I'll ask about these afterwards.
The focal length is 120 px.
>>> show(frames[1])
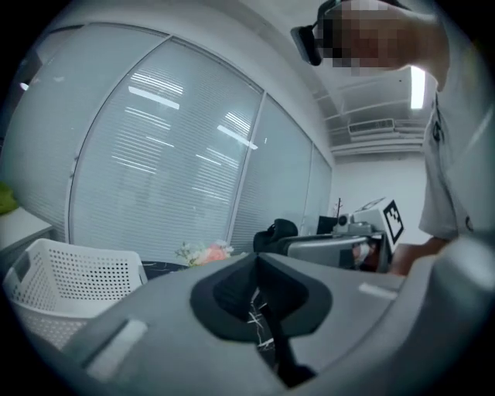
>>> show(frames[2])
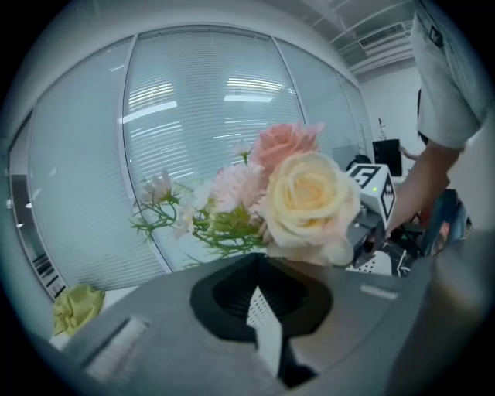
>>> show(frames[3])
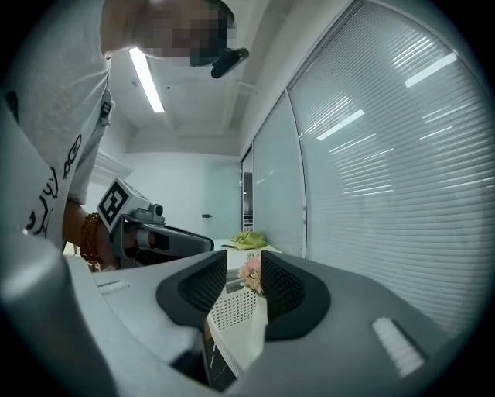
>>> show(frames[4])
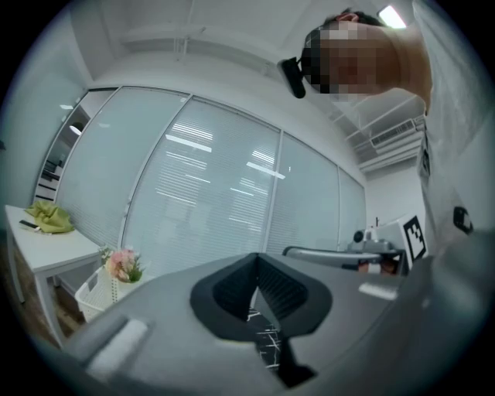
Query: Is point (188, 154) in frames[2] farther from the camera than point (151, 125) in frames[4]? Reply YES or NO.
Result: NO
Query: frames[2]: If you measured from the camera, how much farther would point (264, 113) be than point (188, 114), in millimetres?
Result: About 158 millimeters
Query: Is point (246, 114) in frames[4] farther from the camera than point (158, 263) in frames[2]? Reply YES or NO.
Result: YES
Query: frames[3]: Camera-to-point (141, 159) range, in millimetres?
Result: About 2277 millimeters
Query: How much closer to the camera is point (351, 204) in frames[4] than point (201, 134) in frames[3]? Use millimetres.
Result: 1227 millimeters
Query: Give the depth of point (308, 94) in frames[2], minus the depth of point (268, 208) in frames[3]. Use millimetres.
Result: -593 millimeters
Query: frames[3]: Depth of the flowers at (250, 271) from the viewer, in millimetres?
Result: About 271 millimeters
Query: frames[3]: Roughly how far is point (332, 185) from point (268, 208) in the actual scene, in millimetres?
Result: About 805 millimeters
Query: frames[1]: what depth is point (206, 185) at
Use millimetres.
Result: About 761 millimeters
